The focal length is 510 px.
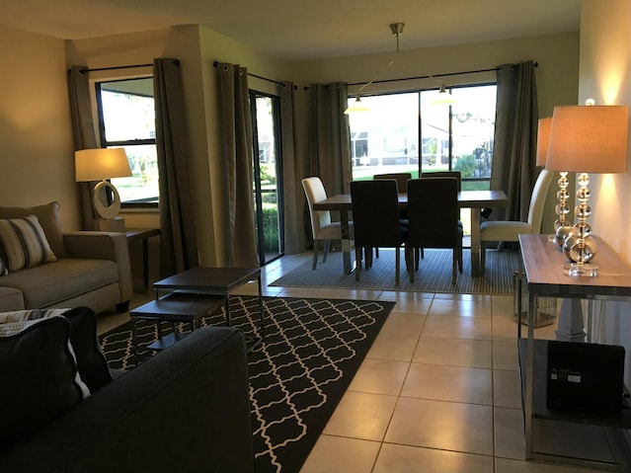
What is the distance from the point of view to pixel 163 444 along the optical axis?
47.8 inches

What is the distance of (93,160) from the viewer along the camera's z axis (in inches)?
177

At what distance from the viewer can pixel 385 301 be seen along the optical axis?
13.9ft

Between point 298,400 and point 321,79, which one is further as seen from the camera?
point 321,79

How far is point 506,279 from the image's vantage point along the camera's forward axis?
15.5 feet

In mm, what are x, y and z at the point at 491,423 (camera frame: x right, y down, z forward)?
(803, 852, 2330)

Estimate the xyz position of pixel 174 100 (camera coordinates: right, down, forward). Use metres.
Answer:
(-1.30, -1.26, 4.71)

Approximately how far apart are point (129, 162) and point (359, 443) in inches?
160

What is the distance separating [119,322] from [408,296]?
2367mm

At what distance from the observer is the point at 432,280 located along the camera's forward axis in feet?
15.8

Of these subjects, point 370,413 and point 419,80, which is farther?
point 419,80

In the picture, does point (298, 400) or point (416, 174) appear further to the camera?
point (416, 174)

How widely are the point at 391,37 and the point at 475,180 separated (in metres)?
2.03

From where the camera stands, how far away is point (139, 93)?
16.7 feet

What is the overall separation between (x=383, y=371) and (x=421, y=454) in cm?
80

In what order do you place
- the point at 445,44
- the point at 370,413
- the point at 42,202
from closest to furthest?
1. the point at 370,413
2. the point at 42,202
3. the point at 445,44

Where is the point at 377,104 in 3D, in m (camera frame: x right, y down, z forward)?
(0.80, -1.70, 6.56)

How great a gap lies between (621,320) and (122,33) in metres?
4.65

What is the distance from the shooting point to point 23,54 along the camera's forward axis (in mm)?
4481

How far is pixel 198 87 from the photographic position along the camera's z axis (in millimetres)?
4741

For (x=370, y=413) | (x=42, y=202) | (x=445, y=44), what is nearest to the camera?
(x=370, y=413)

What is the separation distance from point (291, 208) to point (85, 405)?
5350 millimetres

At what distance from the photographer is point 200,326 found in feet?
12.4
